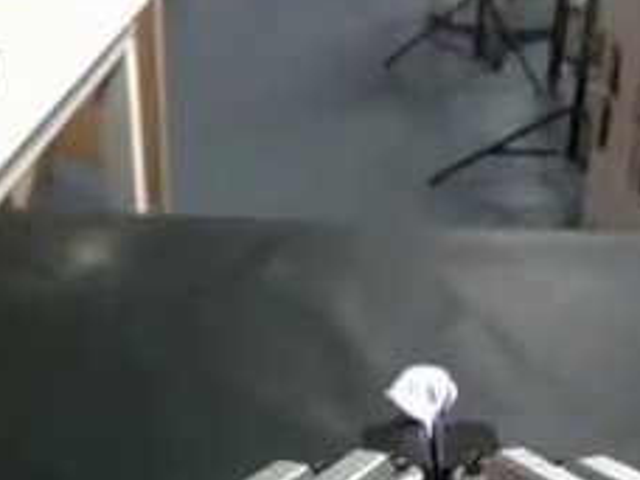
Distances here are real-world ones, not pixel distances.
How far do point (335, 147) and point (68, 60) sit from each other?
1.867m

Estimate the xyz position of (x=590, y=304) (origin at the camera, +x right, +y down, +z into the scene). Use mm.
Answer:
(132, 31, 439)

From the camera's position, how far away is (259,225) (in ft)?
1.657

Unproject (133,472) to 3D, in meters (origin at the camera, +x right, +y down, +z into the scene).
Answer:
(-0.067, 0.084, 0.342)

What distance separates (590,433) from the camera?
358 mm

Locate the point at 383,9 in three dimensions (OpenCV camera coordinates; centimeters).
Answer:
(27.8, -99.4, 395.4)

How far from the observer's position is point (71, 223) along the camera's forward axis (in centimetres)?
50.9

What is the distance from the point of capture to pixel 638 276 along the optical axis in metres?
0.459

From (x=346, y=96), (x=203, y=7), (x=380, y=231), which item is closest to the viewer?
(x=380, y=231)

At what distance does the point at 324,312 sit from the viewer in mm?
432

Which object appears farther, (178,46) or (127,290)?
(178,46)

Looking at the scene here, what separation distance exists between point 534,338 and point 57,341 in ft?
0.693

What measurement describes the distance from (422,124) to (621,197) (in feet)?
3.758

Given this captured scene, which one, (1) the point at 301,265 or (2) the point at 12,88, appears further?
(2) the point at 12,88

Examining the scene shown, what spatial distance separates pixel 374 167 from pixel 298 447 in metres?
2.210

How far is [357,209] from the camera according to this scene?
231.7 cm

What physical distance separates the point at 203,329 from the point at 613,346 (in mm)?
185

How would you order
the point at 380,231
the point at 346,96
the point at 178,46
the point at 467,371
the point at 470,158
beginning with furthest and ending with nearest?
the point at 178,46
the point at 346,96
the point at 470,158
the point at 380,231
the point at 467,371

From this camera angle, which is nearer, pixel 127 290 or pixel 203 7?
pixel 127 290

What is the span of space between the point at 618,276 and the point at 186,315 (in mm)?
215

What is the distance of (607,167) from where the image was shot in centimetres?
181.1

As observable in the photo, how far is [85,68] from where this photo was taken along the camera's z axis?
0.816 metres

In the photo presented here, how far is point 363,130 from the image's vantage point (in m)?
2.767
